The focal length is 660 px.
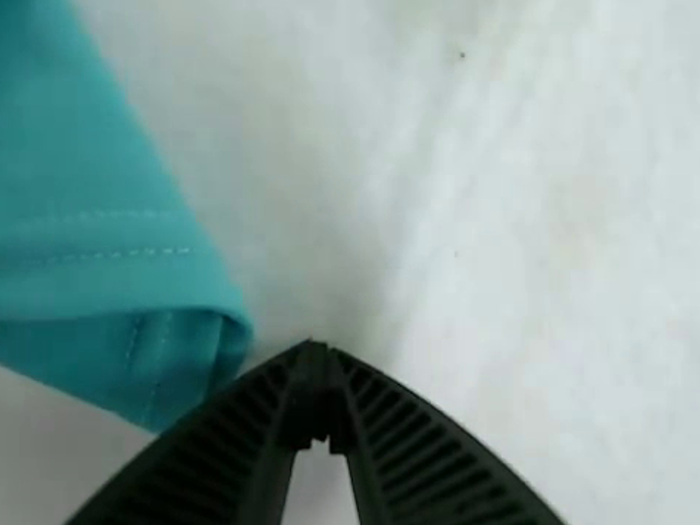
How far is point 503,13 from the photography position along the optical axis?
0.126 metres

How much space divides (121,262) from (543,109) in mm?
85

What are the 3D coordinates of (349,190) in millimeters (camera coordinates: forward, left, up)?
(129, 0, 14)

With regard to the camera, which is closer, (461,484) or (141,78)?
(461,484)

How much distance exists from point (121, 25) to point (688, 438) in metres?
0.146

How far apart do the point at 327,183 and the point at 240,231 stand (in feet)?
0.069

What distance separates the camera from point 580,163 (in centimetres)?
13.4

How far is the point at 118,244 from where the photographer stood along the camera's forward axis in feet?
0.380

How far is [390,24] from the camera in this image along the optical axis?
0.125m

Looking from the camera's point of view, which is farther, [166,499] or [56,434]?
[56,434]

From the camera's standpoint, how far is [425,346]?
14.2 centimetres

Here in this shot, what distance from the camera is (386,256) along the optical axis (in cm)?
13.8

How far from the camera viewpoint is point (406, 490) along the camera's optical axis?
0.090 metres

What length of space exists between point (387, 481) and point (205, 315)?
50 millimetres

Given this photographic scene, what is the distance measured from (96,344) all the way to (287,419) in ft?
0.132

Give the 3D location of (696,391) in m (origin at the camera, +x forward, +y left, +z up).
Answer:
(0.144, -0.075, -0.028)

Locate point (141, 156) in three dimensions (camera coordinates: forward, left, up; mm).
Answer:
(119, 37, 19)

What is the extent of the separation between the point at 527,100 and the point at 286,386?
72 millimetres

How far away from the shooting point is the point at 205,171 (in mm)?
133

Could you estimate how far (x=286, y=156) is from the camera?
0.432 ft

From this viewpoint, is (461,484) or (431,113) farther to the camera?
(431,113)
